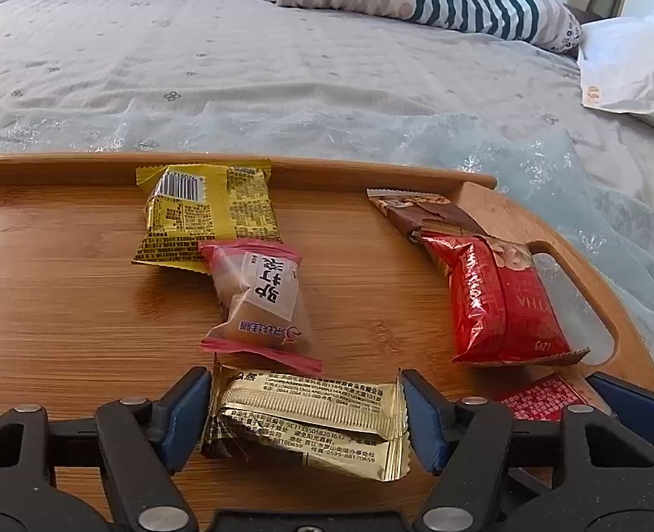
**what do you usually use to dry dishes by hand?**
a tea towel

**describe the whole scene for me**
Several small wrapped snacks in yellow, pink, gold, brown and red packaging lie on a wooden tray with a handle cutout. The tray rests on a bed with pale covers, and a striped pillow is visible at the back. Black gripper fingers with blue pads reach in from the bottom of the view.

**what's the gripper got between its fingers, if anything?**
a gold foil snack packet

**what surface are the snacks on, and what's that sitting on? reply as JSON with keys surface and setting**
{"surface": "wooden tray", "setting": "bed with light covers"}

**What depth does the camera see the gold packet at (312, 424) at? Reply in plain English.**
The distance from the camera to the gold packet at (312, 424) comes out to 5.4 inches.

